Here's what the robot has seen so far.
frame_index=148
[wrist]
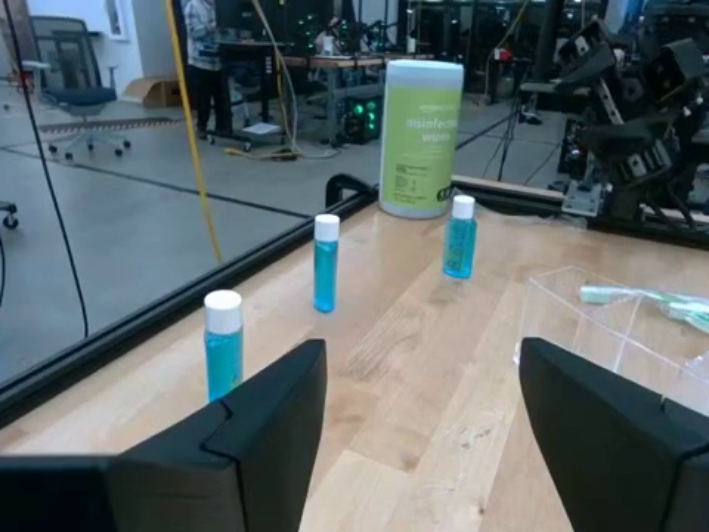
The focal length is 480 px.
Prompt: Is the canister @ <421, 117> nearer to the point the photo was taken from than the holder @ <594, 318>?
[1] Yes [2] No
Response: [2] No

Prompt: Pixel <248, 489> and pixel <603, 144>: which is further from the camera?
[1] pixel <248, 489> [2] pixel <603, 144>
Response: [2] pixel <603, 144>

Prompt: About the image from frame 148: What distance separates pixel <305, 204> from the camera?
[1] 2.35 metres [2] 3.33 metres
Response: [2] 3.33 metres

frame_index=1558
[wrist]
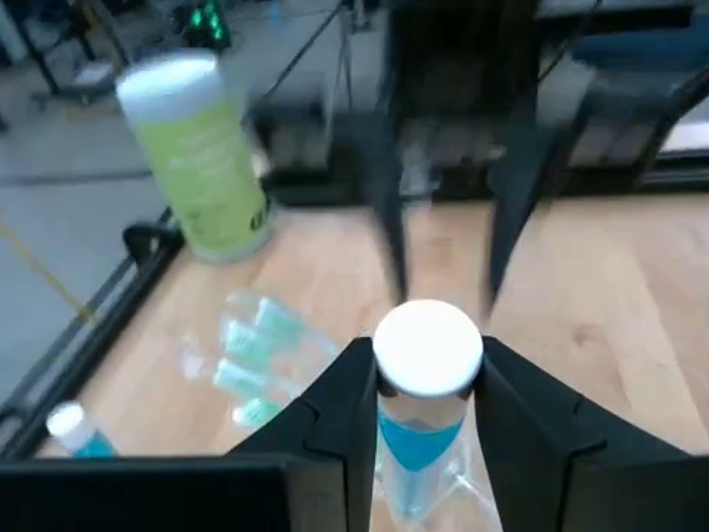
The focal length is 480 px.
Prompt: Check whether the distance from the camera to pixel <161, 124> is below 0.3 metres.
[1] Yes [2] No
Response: [2] No

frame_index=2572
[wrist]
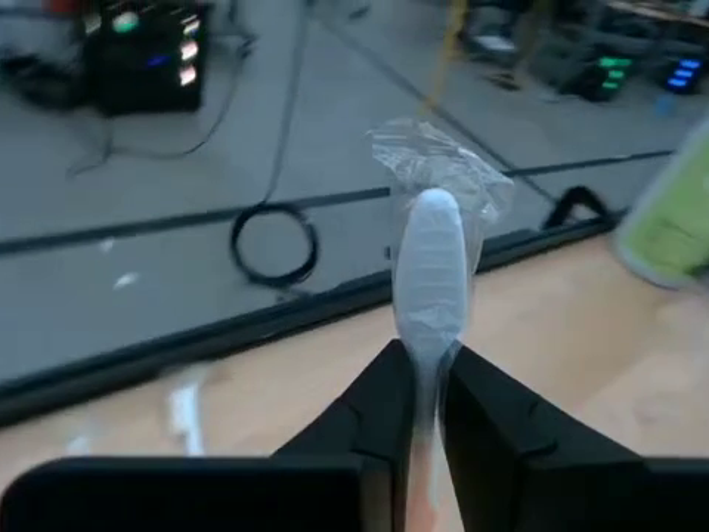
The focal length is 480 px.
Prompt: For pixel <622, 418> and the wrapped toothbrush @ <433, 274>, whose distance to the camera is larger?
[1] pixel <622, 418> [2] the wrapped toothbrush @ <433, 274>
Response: [1] pixel <622, 418>

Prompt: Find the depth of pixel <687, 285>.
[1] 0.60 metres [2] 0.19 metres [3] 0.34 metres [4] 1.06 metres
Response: [1] 0.60 metres

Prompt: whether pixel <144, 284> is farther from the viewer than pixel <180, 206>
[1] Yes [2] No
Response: [2] No

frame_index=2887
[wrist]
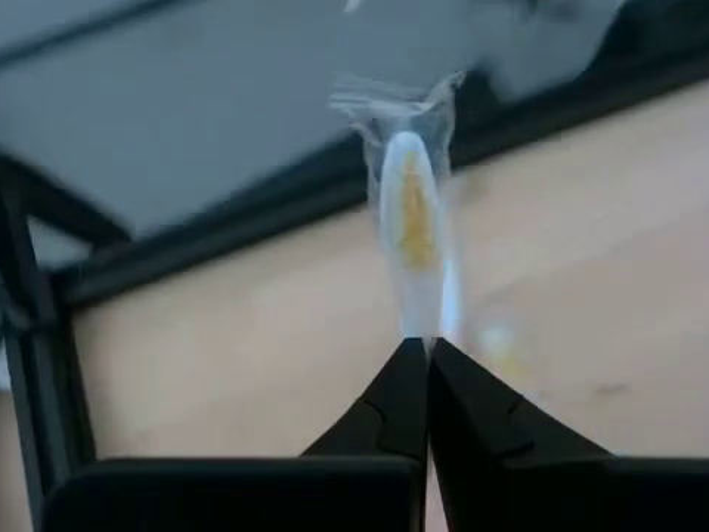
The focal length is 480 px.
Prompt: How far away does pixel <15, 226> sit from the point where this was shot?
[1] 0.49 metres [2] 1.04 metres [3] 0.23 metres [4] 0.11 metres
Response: [3] 0.23 metres

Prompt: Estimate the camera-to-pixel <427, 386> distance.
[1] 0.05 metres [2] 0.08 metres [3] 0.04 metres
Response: [2] 0.08 metres

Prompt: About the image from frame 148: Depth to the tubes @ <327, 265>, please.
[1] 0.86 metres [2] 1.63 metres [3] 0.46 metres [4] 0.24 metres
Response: [3] 0.46 metres

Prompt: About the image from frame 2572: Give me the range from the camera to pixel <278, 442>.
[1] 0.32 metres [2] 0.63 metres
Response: [1] 0.32 metres

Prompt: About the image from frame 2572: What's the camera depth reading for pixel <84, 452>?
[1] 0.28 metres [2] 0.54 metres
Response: [1] 0.28 metres

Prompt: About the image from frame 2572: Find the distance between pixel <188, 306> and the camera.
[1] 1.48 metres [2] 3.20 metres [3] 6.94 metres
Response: [1] 1.48 metres

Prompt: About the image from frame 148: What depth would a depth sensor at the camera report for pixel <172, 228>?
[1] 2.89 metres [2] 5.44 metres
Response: [1] 2.89 metres

